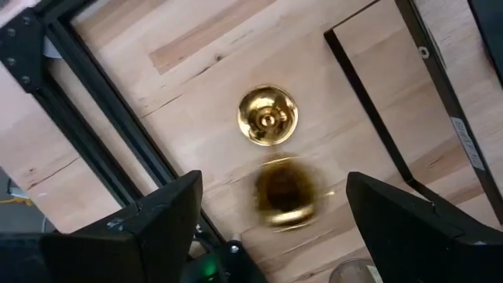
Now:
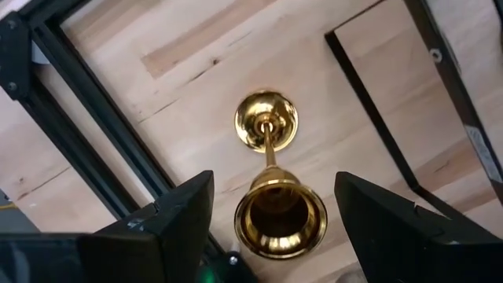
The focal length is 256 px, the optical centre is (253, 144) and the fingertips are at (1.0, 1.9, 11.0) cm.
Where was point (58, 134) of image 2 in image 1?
[69, 125]
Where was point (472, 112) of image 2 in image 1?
[455, 104]
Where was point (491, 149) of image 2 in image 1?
[474, 139]
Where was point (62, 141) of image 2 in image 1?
[72, 133]
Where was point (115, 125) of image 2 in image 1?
[123, 118]
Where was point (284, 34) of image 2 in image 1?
[285, 33]
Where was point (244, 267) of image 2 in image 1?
[245, 256]
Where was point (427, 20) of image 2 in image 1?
[415, 19]
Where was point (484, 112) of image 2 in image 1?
[466, 104]
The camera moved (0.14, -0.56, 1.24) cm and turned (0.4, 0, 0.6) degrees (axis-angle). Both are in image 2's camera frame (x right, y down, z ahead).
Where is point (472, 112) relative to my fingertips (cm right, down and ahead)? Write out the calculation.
Same point in image 1: (455, 104)
Lens distortion: small
Without the rotation = (455, 104) rotated by (-0.4, 0, -0.6) degrees = (454, 104)
Parallax in x = 454 - 472 = -18 px
Pixels from centre = 454 - 253 = 201 px
Depth = (focal length * move right - pixels from centre * move ahead) / parallax = (256 * 0.14 - 201 * 1.24) / (-18) = (35.84 - 249.24) / (-18) = -213.4 / (-18) = 11.9 cm
Right of the camera: about 10.4 cm
Down from the camera: about -1.5 cm
From the fingertips = (right, down, depth) - fingertips = (10.4, -1.5, 11.9) - (1.0, 1.9, 11.0) = (9.4, -3.4, 0.9) cm
Would the fingertips close on that exact spot? no
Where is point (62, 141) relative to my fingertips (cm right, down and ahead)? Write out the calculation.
Same point in image 1: (72, 133)
Lens distortion: small
Without the rotation = (72, 133) rotated by (-0.4, 0, -0.6) degrees = (72, 137)
Parallax in x = 72 - 62 = 10 px
Pixels from centre = 72 - 253 = -181 px
Depth = (focal length * move right - pixels from centre * move ahead) / parallax = (256 * 0.14 - (-181) * 1.24) / 10 = (35.84 - (-224.44)) / 10 = 260.28 / 10 = 26.0 cm
Right of the camera: about -19.7 cm
Down from the camera: about -0.3 cm
From the fingertips = (right, down, depth) - fingertips = (-19.7, -0.3, 26.0) - (1.0, 1.9, 11.0) = (-20.7, -2.2, 15.0) cm
Would the fingertips close on that exact spot? no
